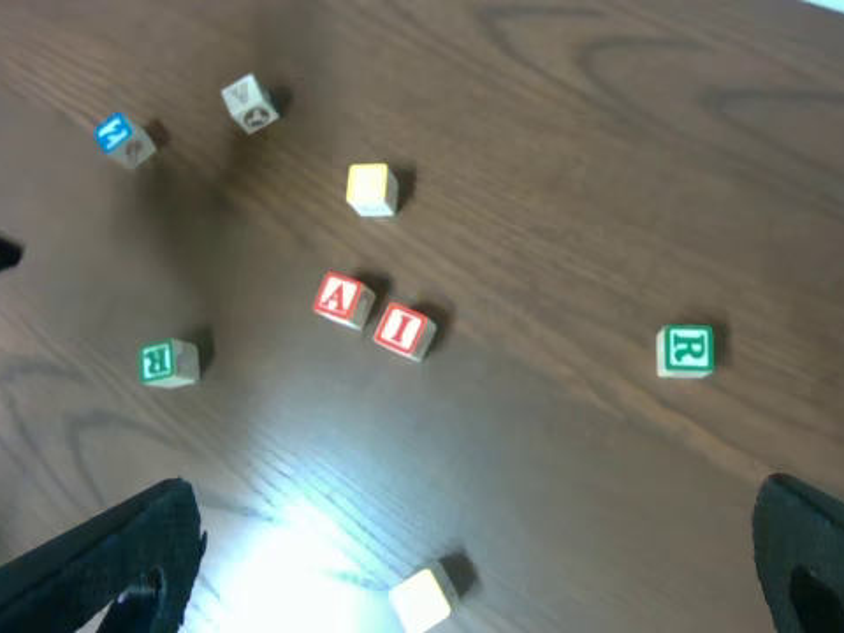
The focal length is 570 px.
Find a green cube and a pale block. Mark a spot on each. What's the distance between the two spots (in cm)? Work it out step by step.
Green cube: pixel (166, 359), depth ≈ 42.4 cm
Pale block: pixel (373, 183), depth ≈ 42.6 cm
Difference in the image plane ≈ 20.3 cm
Depth difference = 42.6 − 42.4 = 0.2 cm
Distance = √(difference in the image plane² + depth difference²) = √(20.3² + 0.2²) = 20.3 cm
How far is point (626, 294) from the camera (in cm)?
40.6
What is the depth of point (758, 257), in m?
0.395
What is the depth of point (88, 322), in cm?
47.9
